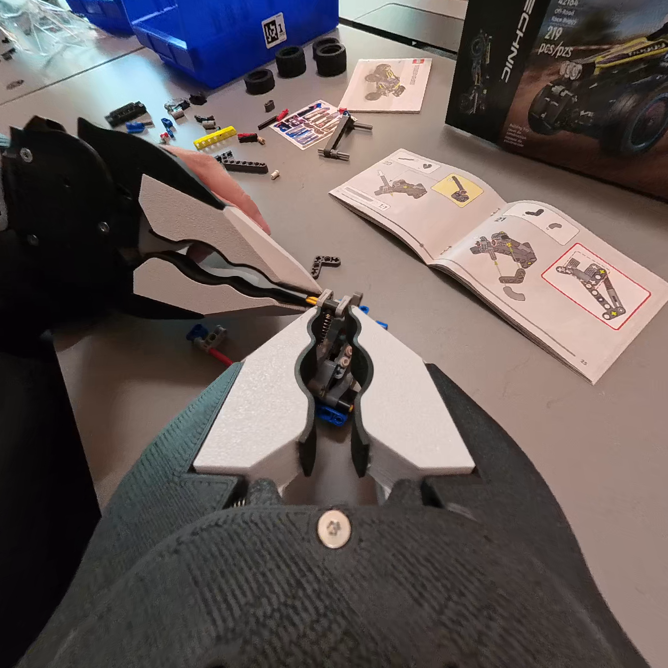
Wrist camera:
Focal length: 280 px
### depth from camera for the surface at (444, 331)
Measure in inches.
8.1 in

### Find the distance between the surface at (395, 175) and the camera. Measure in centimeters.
28.4 cm

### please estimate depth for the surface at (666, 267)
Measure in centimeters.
20.9 cm

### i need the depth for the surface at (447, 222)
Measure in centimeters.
24.3 cm

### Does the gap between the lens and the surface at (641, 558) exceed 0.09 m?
Yes

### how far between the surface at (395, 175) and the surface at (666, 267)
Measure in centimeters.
22.9 cm

